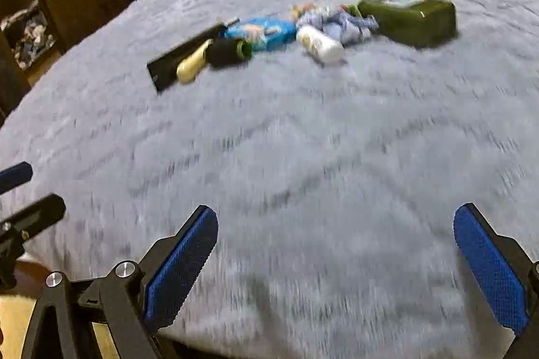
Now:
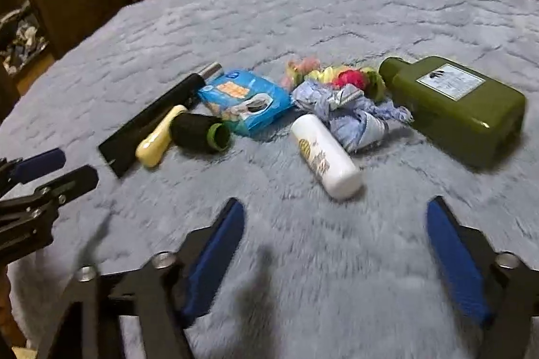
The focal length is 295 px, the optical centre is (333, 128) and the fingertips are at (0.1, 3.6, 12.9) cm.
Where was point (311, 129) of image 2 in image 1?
[310, 31]
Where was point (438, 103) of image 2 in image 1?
[391, 10]
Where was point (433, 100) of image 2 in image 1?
[389, 10]
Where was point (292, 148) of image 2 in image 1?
[298, 49]
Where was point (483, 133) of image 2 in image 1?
[421, 20]
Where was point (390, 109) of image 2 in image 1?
[363, 21]
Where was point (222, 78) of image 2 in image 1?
[241, 24]
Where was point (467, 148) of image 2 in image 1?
[414, 38]
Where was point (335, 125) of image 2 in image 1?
[326, 29]
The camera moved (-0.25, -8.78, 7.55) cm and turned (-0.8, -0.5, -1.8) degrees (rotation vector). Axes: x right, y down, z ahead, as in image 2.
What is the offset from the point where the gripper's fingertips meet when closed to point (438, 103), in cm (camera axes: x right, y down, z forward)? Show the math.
Same point in image 1: (391, 10)
Lens distortion: too large to triangulate
Estimated depth ≈ 15.6 cm
Right of the camera ≈ 5.8 cm
Down from the camera ≈ -1.4 cm
Offset = (right, down, depth) − fingertips = (5.8, -1.4, 15.6) − (0.1, 3.6, 12.9) = (5.7, -5.0, 2.7) cm
Would closing now pinch that exact spot? no
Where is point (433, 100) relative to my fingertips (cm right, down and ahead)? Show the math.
Same point in image 1: (389, 10)
Lens distortion: too large to triangulate
Estimated depth ≈ 15.8 cm
Right of the camera ≈ 5.6 cm
Down from the camera ≈ -1.5 cm
Offset = (right, down, depth) − fingertips = (5.6, -1.5, 15.8) − (0.1, 3.6, 12.9) = (5.5, -5.1, 2.9) cm
Would closing now pinch that exact spot? no
